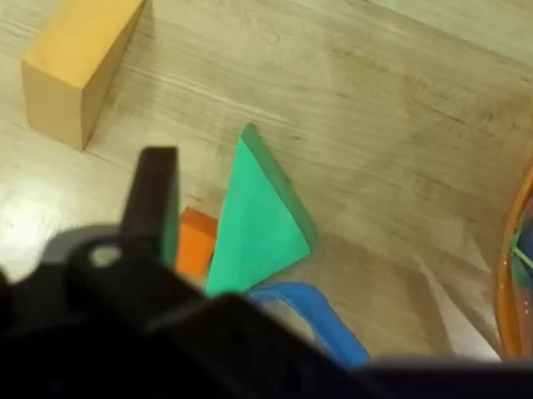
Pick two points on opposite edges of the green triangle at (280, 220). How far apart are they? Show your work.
Real size ≈ 5.3 cm
Opposite edges: (223, 207), (314, 229)
Size in pixels = √((314 - 223)² + (229 - 207)²) = 94 px
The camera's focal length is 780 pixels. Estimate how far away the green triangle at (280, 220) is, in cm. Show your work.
Distance = focal length · real size / size in pixels = 780 · 5.3 / 94 = 44.0 cm
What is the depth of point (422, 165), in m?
0.434
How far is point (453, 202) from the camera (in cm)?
43.4
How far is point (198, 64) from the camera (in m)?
0.443
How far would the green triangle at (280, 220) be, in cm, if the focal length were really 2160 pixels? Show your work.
Distance = focal length · real size / size in pixels = 2160 · 5.3 / 94 = 121.8 cm
